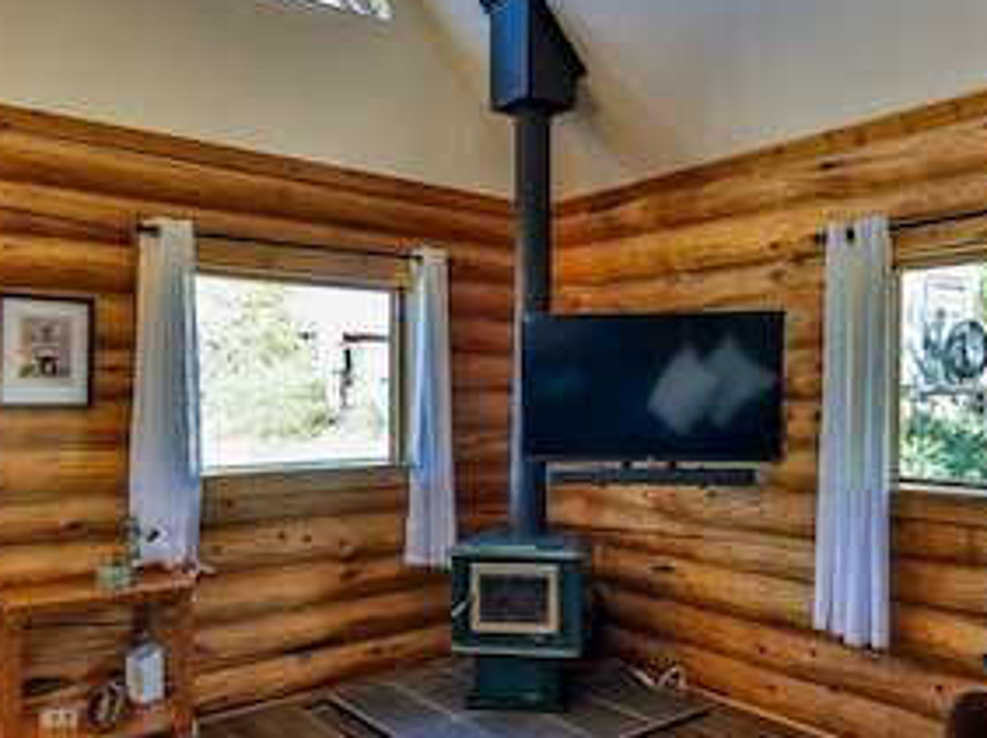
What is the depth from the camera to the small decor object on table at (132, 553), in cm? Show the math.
Opposite edges: (137, 518), (100, 589)
Real span parallel to the image plane ~ 33.2 cm
Span in the image = sqrt((137 - 100)**2 + (589 - 518)**2) = 80 px
Focal length ~ 890 px
Distance = focal length * real span / span in the image = 890 * 33.2 / 80 = 369.4 cm
